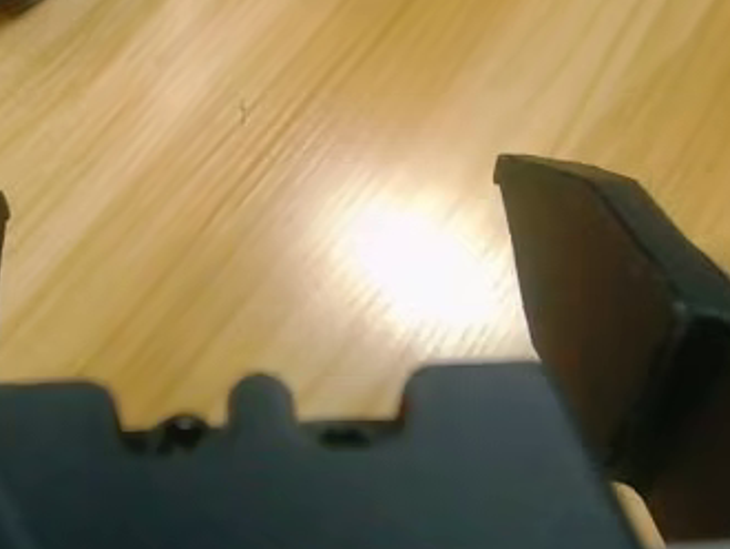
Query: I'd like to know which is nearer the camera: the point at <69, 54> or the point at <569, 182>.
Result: point at <569, 182>
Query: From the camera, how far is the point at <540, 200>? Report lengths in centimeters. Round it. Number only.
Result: 12
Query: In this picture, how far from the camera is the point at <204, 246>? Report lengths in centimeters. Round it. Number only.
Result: 23
